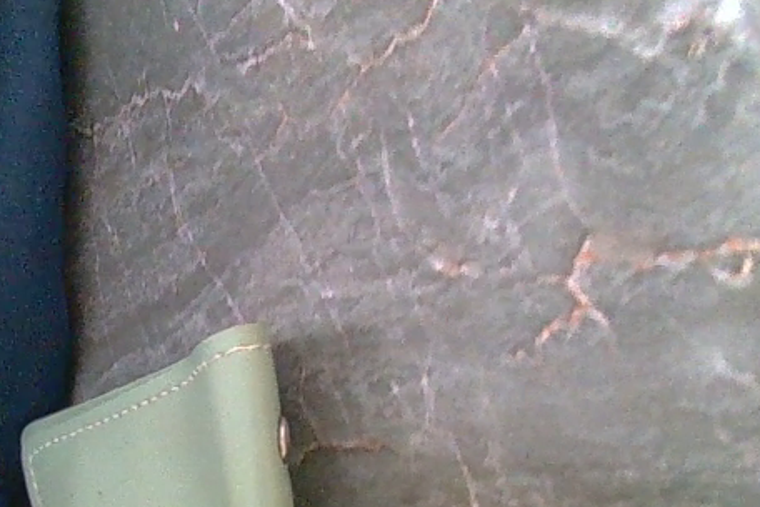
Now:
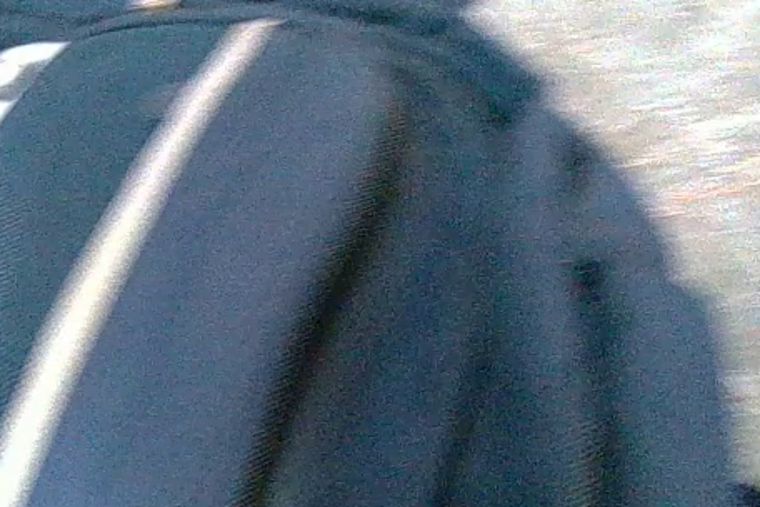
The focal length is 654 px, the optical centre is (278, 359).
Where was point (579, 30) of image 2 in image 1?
out of view
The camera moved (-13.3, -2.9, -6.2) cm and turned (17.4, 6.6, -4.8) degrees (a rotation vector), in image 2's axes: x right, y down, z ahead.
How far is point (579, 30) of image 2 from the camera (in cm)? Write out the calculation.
Same point in image 1: out of view, so can't triangulate
Depth ≈ 22.5 cm
